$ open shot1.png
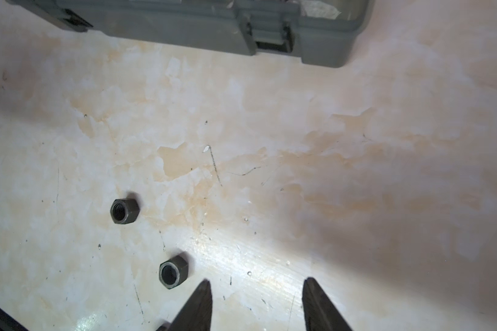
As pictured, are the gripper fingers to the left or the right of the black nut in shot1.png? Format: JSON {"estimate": "right"}
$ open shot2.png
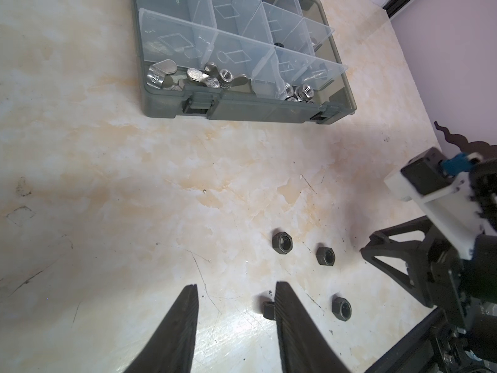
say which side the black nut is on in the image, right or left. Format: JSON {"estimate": "right"}
